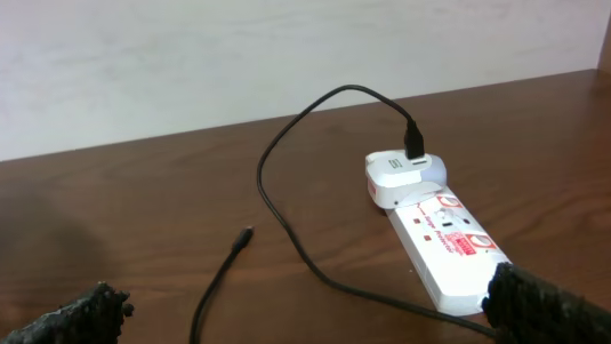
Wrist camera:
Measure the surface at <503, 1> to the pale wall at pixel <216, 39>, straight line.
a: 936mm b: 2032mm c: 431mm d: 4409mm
c

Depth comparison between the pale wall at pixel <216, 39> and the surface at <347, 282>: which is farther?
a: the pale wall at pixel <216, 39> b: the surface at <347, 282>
a

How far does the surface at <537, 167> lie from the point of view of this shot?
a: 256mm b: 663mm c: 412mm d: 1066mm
c

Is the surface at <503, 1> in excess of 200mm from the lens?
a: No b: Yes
b

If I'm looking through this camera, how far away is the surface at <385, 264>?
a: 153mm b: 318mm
b

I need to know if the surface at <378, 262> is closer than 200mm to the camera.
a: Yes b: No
b

